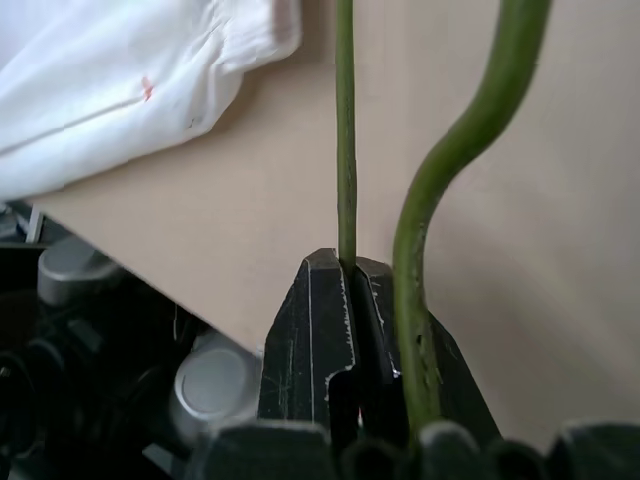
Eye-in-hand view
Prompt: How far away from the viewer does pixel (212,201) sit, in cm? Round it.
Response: 20 centimetres.

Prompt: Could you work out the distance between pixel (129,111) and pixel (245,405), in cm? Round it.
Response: It's about 24 centimetres.

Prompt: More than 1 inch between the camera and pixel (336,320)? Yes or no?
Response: yes

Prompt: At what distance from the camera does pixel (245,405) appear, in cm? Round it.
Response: It's about 31 centimetres away.

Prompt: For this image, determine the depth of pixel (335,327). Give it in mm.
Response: About 63 millimetres from the camera.

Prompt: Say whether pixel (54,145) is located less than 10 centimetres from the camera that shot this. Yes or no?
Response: no

